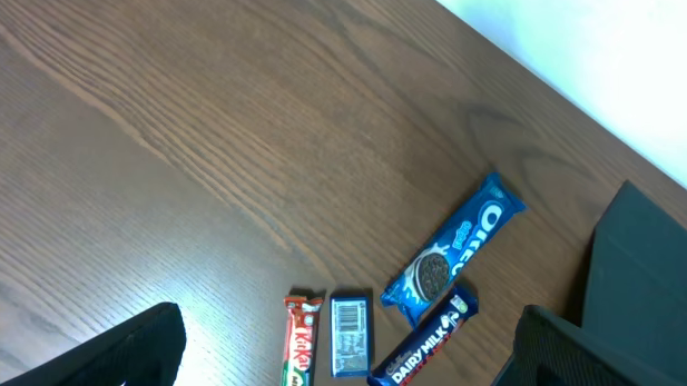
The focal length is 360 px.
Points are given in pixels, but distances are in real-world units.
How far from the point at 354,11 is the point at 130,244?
14.35 inches

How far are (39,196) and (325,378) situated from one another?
1.145 feet

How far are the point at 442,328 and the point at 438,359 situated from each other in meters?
0.040

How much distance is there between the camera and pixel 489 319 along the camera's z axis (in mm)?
403

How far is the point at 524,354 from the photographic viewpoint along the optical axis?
8.9 cm

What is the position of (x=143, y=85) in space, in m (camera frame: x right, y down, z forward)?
(-0.220, -0.118, 0.396)

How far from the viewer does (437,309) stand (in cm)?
39.0

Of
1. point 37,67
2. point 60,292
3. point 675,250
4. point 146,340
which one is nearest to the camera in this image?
point 146,340

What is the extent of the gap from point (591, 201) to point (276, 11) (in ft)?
1.458

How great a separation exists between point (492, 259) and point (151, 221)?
0.376 metres

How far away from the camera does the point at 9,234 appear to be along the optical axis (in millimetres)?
361

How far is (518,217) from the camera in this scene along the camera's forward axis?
42.4 cm

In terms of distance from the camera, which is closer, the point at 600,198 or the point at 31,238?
the point at 31,238

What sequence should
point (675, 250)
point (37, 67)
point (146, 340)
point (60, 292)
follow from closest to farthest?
point (146, 340)
point (60, 292)
point (37, 67)
point (675, 250)

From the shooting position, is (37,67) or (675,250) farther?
(675,250)

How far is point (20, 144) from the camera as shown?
37.4 cm

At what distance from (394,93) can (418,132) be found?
2.13 inches

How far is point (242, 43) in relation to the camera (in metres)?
0.415

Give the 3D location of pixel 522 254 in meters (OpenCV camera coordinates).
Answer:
(0.209, 0.071, 0.418)

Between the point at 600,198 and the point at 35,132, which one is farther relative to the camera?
the point at 600,198

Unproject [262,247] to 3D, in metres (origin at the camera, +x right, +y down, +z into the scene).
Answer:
(-0.086, 0.058, 0.386)

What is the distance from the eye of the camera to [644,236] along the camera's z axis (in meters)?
0.435

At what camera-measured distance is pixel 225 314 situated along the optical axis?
0.373 m
